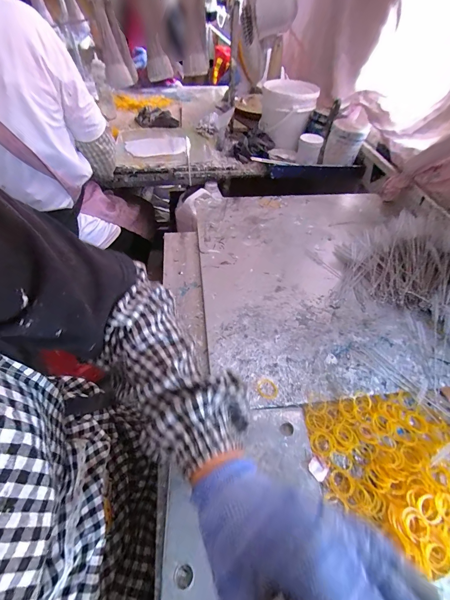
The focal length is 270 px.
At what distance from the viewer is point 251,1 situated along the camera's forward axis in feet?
3.611

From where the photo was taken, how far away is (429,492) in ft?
1.115

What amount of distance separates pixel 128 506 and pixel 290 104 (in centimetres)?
116.2

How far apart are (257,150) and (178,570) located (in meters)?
1.079

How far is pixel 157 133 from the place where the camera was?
1156 millimetres

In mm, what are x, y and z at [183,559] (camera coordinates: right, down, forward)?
(-46, 286, 296)

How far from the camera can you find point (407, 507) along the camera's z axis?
32.9 cm

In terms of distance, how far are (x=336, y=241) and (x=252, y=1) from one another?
3.902 ft

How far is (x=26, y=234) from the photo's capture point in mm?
195

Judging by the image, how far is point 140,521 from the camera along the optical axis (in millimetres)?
387

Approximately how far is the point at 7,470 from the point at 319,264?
1.954 feet

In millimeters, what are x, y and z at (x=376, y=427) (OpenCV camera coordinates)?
(222, 188, 394)

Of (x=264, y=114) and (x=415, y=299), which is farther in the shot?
(x=264, y=114)

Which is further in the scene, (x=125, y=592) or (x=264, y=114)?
(x=264, y=114)

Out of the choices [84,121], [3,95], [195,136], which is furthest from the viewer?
[195,136]

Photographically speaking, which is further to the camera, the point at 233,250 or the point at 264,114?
the point at 264,114

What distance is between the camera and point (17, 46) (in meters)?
0.495

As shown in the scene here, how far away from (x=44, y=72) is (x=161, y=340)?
0.618 metres

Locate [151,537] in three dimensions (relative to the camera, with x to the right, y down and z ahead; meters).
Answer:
(-0.102, 0.332, 0.374)

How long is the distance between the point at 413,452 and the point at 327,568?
12.25 inches

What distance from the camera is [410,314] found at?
1.685ft

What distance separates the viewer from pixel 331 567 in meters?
0.149

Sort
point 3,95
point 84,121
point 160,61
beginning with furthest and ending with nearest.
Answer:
1. point 160,61
2. point 84,121
3. point 3,95
